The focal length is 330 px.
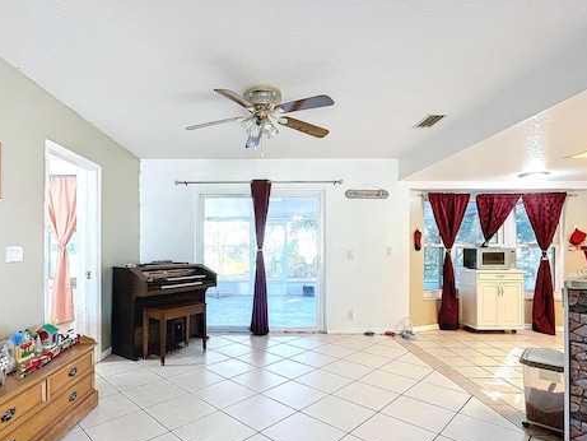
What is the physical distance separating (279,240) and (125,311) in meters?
2.30

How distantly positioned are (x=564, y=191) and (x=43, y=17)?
6.33m

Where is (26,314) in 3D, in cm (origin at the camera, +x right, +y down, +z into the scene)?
(-198, 69, 217)

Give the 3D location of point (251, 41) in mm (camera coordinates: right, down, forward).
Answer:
(-256, -1014, 1924)

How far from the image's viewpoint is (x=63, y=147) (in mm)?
2667

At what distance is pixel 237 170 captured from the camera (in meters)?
4.63

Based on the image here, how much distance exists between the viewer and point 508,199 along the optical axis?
5.17m

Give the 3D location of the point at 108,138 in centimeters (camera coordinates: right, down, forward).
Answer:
(-210, -92, 354)

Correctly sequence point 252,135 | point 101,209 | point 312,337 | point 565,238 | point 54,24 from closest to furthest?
point 54,24, point 252,135, point 101,209, point 312,337, point 565,238

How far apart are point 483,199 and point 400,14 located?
13.6ft

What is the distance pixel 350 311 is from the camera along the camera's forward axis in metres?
4.65

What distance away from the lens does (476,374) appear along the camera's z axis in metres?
3.34

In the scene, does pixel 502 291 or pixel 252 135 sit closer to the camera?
pixel 252 135

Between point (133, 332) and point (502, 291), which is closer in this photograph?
point (133, 332)

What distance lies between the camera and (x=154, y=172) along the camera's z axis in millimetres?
4472

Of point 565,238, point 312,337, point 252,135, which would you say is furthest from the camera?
point 565,238

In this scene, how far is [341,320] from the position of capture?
183 inches

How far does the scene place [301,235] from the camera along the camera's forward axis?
4.87m

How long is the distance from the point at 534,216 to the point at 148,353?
5639mm

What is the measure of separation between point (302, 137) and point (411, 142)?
130 cm

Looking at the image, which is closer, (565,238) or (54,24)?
(54,24)

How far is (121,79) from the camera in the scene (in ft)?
7.54

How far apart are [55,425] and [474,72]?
3.54 m
